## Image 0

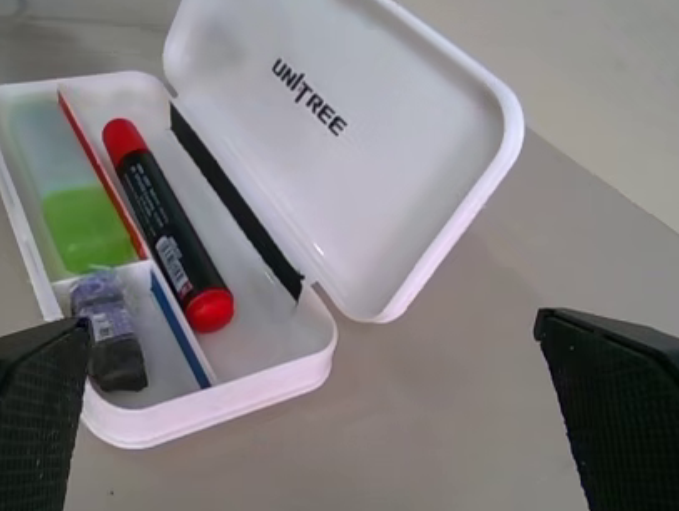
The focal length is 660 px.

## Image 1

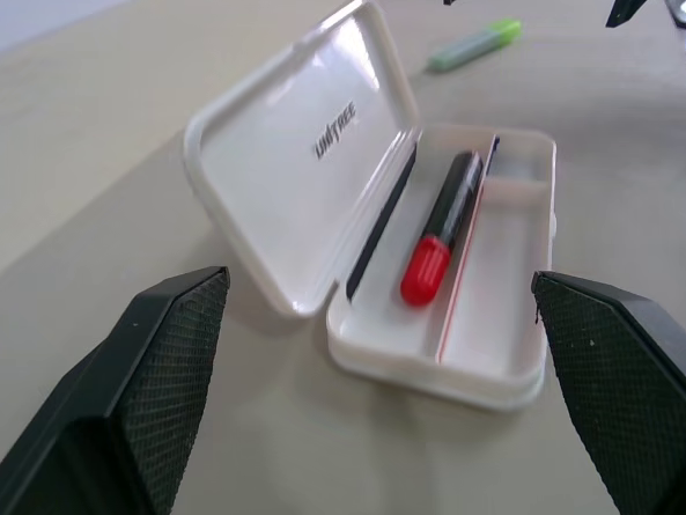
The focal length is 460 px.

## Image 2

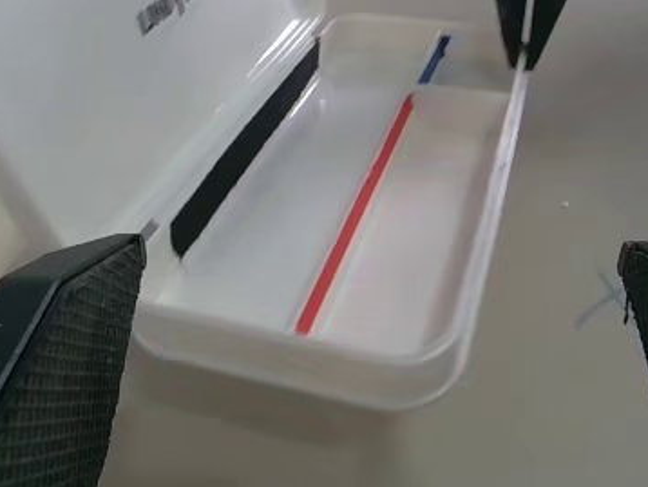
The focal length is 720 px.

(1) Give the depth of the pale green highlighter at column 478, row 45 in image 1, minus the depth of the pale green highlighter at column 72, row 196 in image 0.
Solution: 16.0 cm.
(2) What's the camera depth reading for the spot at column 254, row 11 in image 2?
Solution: Roughly 29.0 cm.
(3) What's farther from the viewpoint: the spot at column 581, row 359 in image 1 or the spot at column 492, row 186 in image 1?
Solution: The spot at column 492, row 186 in image 1.
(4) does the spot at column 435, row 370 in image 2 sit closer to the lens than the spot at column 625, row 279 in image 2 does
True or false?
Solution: False.
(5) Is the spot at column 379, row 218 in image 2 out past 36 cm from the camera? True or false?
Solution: False.
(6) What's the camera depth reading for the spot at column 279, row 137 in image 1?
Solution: Roughly 17.3 cm.
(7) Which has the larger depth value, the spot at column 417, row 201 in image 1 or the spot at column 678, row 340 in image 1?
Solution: The spot at column 417, row 201 in image 1.
